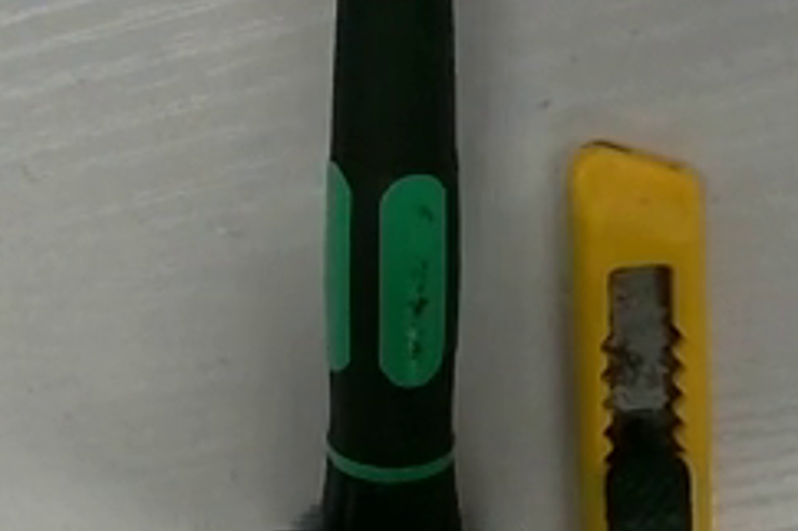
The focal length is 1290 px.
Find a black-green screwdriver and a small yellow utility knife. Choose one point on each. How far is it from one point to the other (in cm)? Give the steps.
Black-green screwdriver: at (390, 318), depth ~ 12.3 cm
Small yellow utility knife: at (641, 433), depth ~ 14.2 cm
Difference in the image plane ~ 2.9 cm
Depth difference = 14.2 - 12.3 = 1.9 cm
Total distance = sqrt(difference in the image plane**2 + depth difference**2) = sqrt(2.9**2 + 1.9**2) = 3.5 cm
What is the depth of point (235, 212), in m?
0.13
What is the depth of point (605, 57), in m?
0.13
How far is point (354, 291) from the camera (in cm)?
12.3
